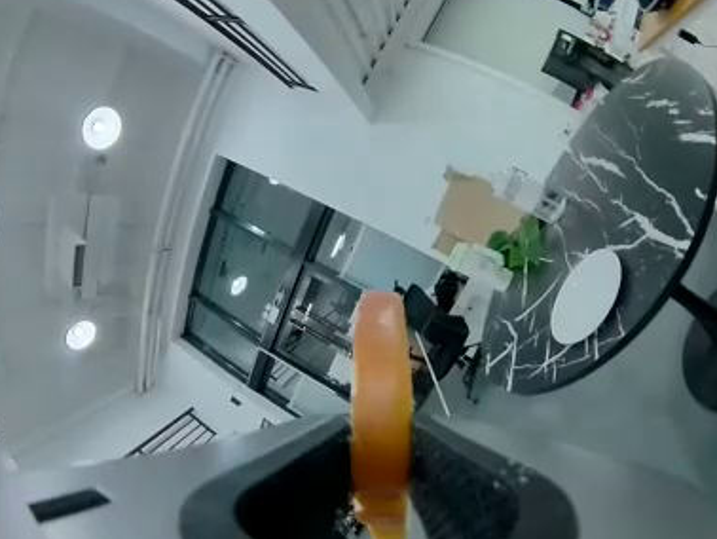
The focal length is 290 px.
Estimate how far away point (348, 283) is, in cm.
394.5
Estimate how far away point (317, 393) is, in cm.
428.4
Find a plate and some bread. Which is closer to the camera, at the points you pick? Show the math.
Plate: pixel (588, 298), depth ≈ 36.6 cm
Bread: pixel (380, 401), depth ≈ 9.2 cm
Comparison: 9.2 < 36.6
Closer to the camera: bread
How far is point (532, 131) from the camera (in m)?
3.00
